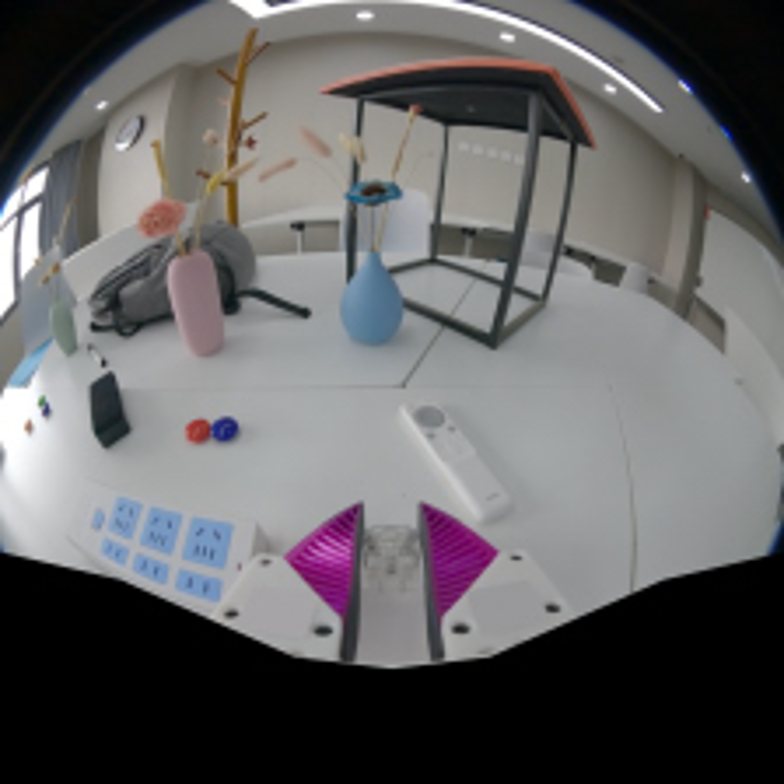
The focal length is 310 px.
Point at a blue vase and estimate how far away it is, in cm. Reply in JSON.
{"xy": [372, 306], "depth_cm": 39.5}
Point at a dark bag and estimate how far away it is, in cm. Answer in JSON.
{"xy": [145, 281], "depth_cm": 41.0}
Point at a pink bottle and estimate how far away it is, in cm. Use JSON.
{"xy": [194, 288], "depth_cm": 33.2}
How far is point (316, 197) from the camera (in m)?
2.12
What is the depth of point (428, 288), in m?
0.64
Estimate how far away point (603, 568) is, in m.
0.18
